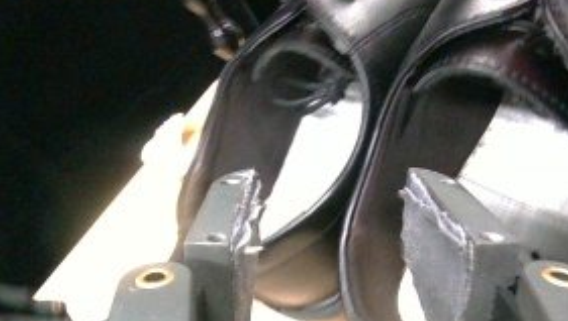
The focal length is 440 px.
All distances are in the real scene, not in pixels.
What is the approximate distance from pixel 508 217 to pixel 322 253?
0.078 meters

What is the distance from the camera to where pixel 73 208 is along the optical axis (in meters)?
1.108

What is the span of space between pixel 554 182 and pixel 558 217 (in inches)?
0.55

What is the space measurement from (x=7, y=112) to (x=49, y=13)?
22.8 cm

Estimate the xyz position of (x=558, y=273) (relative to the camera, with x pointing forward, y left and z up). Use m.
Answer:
(0.067, -0.043, -0.018)

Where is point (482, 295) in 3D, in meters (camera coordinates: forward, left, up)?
(0.073, -0.034, -0.023)

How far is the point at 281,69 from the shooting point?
0.696 ft

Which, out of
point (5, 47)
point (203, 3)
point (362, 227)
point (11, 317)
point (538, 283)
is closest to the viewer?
point (538, 283)

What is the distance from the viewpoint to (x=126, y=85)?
3.624 feet

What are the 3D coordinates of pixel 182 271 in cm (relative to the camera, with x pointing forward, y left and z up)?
(7.0, 1.6, -1.8)

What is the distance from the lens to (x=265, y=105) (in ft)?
0.702

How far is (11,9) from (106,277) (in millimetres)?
714

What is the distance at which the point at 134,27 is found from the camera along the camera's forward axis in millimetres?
1075

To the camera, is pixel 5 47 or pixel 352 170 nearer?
pixel 352 170

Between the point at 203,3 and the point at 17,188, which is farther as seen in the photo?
the point at 17,188

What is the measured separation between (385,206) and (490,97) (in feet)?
0.238

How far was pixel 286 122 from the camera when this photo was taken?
0.720ft

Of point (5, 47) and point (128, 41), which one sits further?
point (128, 41)

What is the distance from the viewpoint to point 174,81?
1.190 metres

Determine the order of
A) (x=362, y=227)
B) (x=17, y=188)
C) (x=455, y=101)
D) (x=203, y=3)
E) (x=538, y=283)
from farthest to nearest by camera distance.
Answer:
(x=17, y=188)
(x=203, y=3)
(x=455, y=101)
(x=362, y=227)
(x=538, y=283)

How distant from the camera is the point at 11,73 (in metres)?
0.934

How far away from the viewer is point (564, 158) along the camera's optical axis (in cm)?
17.4

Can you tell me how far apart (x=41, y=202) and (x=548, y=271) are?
1.168 meters
